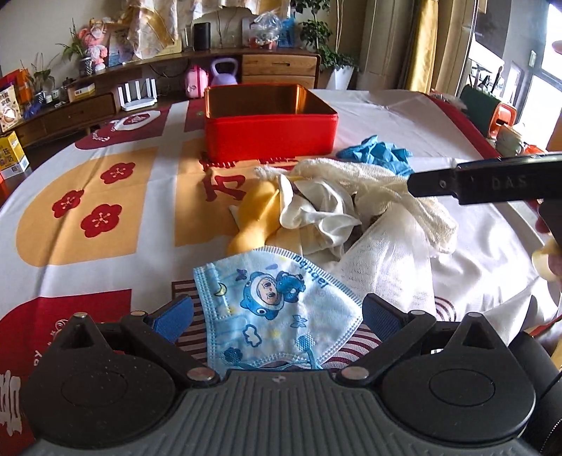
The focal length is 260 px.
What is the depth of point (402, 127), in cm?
49.9
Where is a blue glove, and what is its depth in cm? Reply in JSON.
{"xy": [387, 155], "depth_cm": 33.7}
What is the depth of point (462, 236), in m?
0.262
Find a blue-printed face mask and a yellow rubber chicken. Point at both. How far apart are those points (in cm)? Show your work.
Blue-printed face mask: pixel (274, 310), depth: about 17.1 cm
Yellow rubber chicken: pixel (260, 208), depth: about 21.8 cm
Offset in the image plane: about 7.4 cm
Depth offset = 21.8 - 17.1 = 4.7 cm
Distance = sqrt(offset in the image plane^2 + depth offset^2) = sqrt(7.4^2 + 4.7^2) = 8.8 cm
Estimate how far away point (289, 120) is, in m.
0.311
